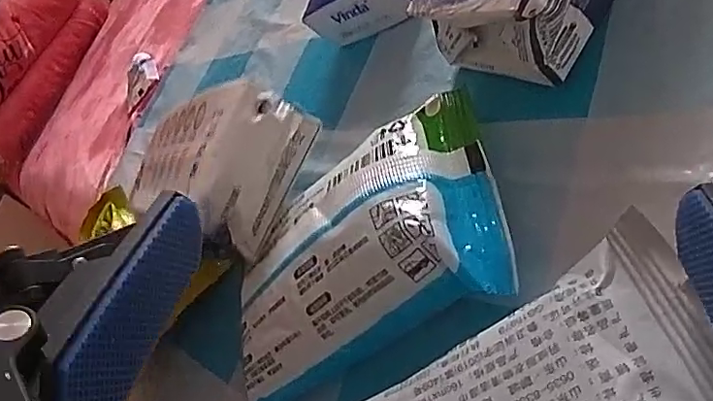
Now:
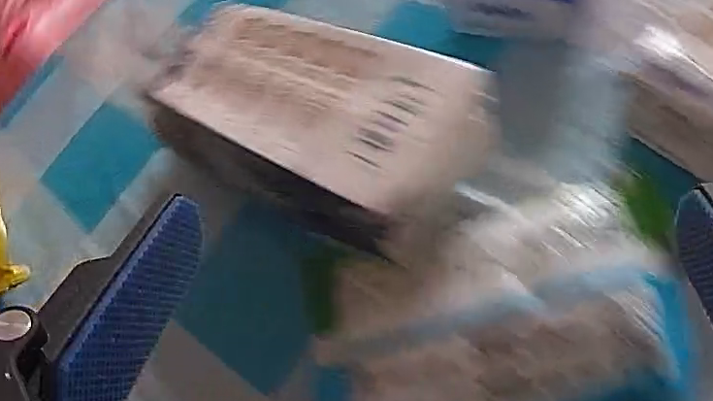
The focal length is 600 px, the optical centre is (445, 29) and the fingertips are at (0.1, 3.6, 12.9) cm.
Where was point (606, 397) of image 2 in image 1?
[415, 305]
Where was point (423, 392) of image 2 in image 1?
[273, 329]
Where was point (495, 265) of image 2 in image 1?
[312, 209]
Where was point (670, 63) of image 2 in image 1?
out of view
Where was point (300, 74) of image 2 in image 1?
[179, 142]
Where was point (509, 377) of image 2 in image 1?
[322, 298]
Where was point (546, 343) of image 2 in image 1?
[338, 258]
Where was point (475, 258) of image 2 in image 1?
[303, 209]
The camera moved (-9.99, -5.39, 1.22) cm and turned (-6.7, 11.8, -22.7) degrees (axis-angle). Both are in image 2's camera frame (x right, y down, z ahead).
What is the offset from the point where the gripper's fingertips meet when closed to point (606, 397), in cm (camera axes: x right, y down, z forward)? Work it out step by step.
In image 1: (415, 305)
Lens distortion: too large to triangulate
Depth by eye ≈ 12.6 cm
Right of the camera ≈ 4.1 cm
Down from the camera ≈ 9.3 cm
From the fingertips = (right, down, depth) - fingertips = (4.1, 9.3, 12.6) - (0.1, 3.6, 12.9) = (4.0, 5.7, -0.3) cm
Would the fingertips close on that exact spot? no
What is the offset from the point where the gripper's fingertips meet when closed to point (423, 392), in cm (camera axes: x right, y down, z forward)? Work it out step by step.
In image 1: (273, 329)
Lens distortion: too large to triangulate
Depth by eye ≈ 13.1 cm
Right of the camera ≈ -0.5 cm
Down from the camera ≈ 9.2 cm
From the fingertips = (right, down, depth) - fingertips = (-0.5, 9.2, 13.1) - (0.1, 3.6, 12.9) = (-0.6, 5.6, 0.2) cm
Would the fingertips close on that exact spot? no
